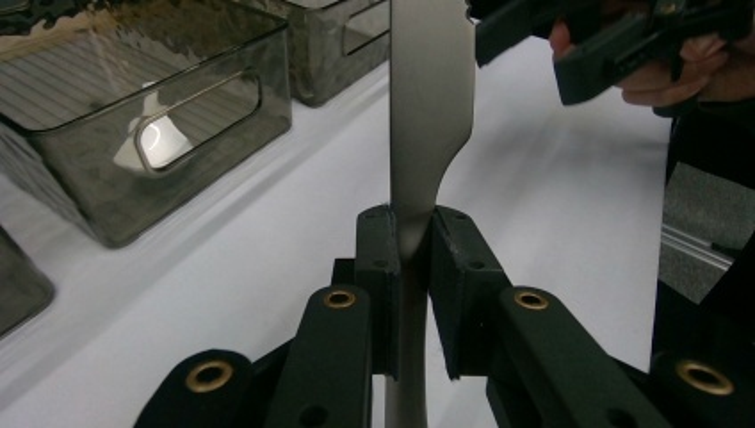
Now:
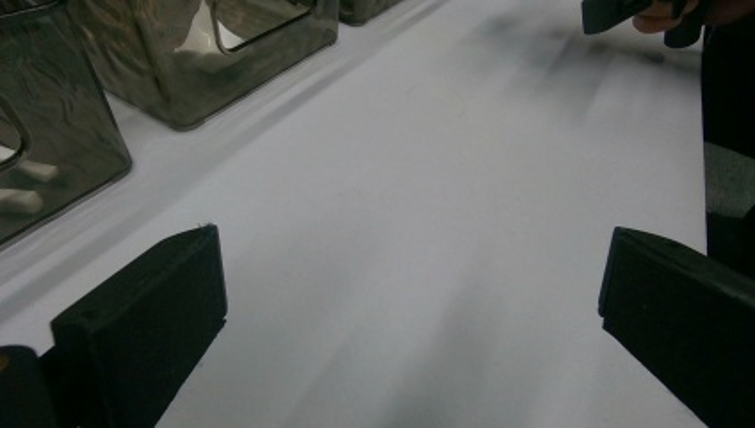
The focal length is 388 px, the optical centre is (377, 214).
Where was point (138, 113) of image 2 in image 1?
[72, 227]
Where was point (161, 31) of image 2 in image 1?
[82, 169]
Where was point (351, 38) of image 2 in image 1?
[306, 123]
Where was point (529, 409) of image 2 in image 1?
out of view
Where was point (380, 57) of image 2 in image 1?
[332, 146]
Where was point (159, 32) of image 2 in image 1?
[80, 171]
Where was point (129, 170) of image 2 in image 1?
[50, 301]
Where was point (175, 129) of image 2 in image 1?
[107, 246]
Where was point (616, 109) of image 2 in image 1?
[571, 200]
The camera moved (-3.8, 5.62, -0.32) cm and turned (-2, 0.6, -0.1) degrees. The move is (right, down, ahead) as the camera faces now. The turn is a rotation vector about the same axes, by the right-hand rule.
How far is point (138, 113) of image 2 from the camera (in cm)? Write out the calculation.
Match in image 1: (72, 227)
Lens distortion: small
Corrected for the turn = (72, 227) rotated by (2, -0.6, 0.1) degrees = (66, 213)
Disparity in y = 213 - 113 = 100 px
Pixels from centre = 213 - 214 = -1 px
Depth = (focal length · move down - pixels from centre · move ahead) / disparity = (388 · 5.62 - (-1) · (-0.32)) / 100 = (2180.56 - 0.32) / 100 = 2180.24 / 100 = 21.8 cm
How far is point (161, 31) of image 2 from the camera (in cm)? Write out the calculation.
Match in image 1: (82, 169)
Lens distortion: small
Corrected for the turn = (82, 169) rotated by (2, -0.6, 0.1) degrees = (74, 154)
Disparity in y = 154 - 31 = 123 px
Pixels from centre = 154 - 214 = -60 px
Depth = (focal length · move down - pixels from centre · move ahead) / disparity = (388 · 5.62 - (-60) · (-0.32)) / 123 = (2180.56 - 19.2) / 123 = 2161.36 / 123 = 17.6 cm
